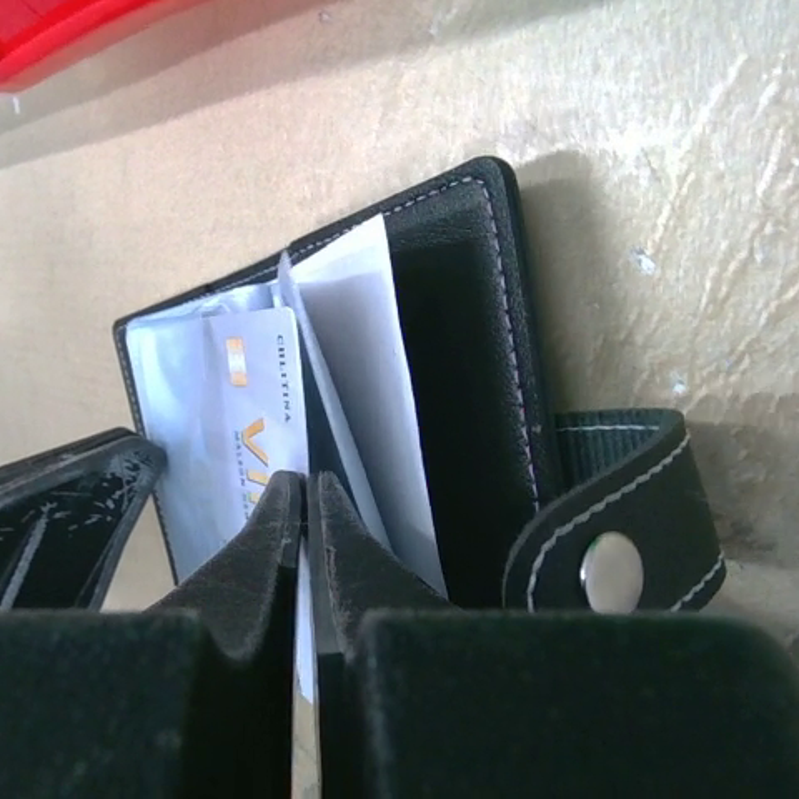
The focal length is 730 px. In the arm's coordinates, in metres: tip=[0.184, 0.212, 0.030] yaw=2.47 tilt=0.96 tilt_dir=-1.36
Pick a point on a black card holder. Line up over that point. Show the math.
Black card holder: at (503, 466)
Spot straight below the gripper: (378, 456)
Gap right in the picture ≈ 0.041 m
Gap up in the picture ≈ 0.015 m
Picture right, in the arm's axes = (cos(yaw), sin(yaw)) = (cos(2.47), sin(2.47)) = (-0.783, 0.622)
Picture up, in the arm's axes = (-sin(yaw), cos(yaw)) = (-0.622, -0.783)
Move = gap right × picture right + gap up × picture up = 0.041 × (-0.783, 0.622) + 0.015 × (-0.622, -0.783) = (-0.041, 0.014) m
Goal = tip + move = (0.184, 0.212) + (-0.041, 0.014) = (0.143, 0.226) m
Length of the move = √((-0.041)² + 0.014²) = 0.043 m
Lined up already (within 0.02 m)? 0.043 ≥ 0.02, so no
